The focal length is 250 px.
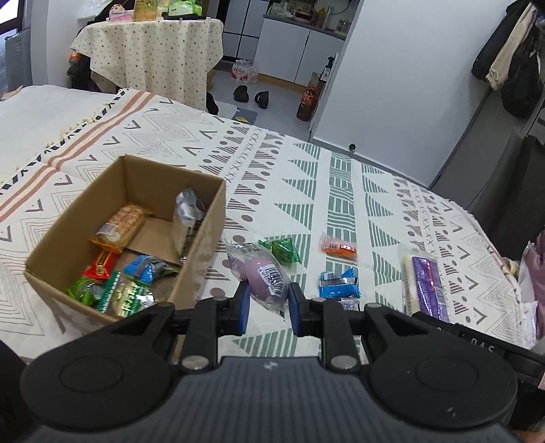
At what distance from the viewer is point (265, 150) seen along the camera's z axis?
55.9 centimetres

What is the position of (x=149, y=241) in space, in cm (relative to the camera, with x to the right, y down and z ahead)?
(-16.0, 1.9, 30.9)

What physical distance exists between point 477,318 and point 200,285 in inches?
19.68

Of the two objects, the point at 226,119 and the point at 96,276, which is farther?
the point at 226,119

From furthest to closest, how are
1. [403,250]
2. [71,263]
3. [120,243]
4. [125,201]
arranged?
[403,250] → [125,201] → [120,243] → [71,263]

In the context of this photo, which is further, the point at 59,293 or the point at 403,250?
the point at 403,250

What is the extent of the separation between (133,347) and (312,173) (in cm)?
52.2

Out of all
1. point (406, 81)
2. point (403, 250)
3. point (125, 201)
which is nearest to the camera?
point (125, 201)

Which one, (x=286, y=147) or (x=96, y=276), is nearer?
(x=96, y=276)

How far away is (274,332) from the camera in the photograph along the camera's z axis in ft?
0.902

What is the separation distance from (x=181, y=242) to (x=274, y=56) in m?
2.630

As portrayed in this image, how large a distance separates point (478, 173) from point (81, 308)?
5.293 feet

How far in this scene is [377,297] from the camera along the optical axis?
34.4 cm

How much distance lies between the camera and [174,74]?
701 mm

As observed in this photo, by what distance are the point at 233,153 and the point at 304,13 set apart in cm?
256.5

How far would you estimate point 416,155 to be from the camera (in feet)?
4.671

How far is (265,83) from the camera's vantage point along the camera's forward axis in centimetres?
234.7

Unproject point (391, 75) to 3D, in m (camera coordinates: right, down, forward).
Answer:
(0.694, -0.864, 1.130)

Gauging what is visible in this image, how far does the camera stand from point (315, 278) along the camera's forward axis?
347mm

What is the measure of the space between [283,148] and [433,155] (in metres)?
1.364

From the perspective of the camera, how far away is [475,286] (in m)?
0.403

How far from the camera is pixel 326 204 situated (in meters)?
0.474

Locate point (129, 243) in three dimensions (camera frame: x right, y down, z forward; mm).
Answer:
(-184, 22, 296)
